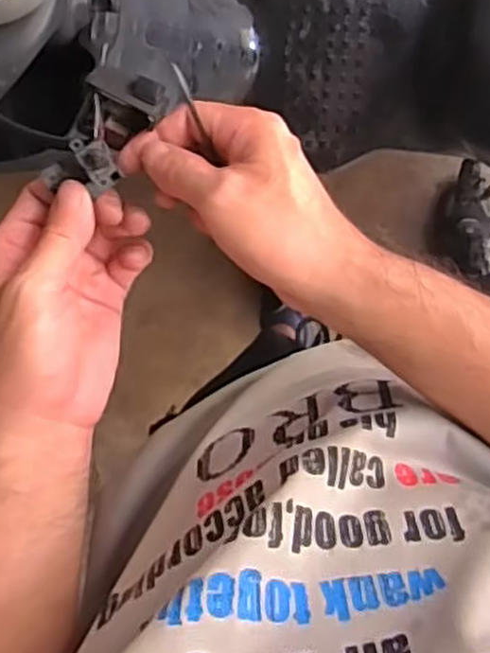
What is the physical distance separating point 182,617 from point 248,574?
28 mm

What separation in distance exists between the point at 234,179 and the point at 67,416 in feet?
0.470

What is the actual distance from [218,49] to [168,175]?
779 mm

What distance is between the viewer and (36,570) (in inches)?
14.55

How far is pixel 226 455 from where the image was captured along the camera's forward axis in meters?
0.392

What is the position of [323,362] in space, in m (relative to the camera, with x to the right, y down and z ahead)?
(0.051, 0.019, 0.448)

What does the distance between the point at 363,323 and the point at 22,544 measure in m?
0.189

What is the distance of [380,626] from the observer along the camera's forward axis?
0.285 m

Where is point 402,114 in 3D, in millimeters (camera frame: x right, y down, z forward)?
(251, -337, 1043)

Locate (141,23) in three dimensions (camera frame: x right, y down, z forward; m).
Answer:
(-0.137, -0.399, 0.863)

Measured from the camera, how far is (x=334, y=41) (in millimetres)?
1050

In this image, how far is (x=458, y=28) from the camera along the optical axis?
610mm

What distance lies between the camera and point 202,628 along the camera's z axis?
0.281m

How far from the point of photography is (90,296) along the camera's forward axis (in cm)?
39.6

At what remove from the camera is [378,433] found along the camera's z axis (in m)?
0.342

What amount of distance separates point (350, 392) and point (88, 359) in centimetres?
13.7

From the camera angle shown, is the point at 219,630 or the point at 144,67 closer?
the point at 219,630

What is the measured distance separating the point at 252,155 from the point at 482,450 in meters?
0.179

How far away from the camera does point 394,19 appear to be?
102.5 centimetres
